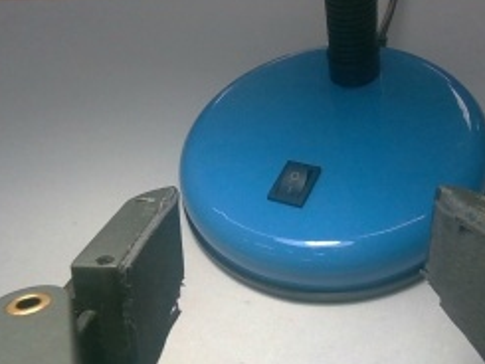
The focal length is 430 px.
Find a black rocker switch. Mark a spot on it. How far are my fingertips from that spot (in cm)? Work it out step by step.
Where the fingertips would meet: at (308, 246), depth: about 11.2 cm
Black rocker switch: at (295, 181), depth: about 17.5 cm
Forward = object depth - fingertip depth = 17.5 - 11.2 = 6.3 cm
Right of the fingertips: about 0.0 cm
Down from the fingertips: about -2.3 cm
Distance = sqrt(forward^2 + right^2 + down^2) = sqrt(6.3^2 + 0.0^2 + (-2.3)^2) = 6.7 cm
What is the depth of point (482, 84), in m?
0.230
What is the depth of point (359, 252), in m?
0.158
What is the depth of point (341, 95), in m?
0.204
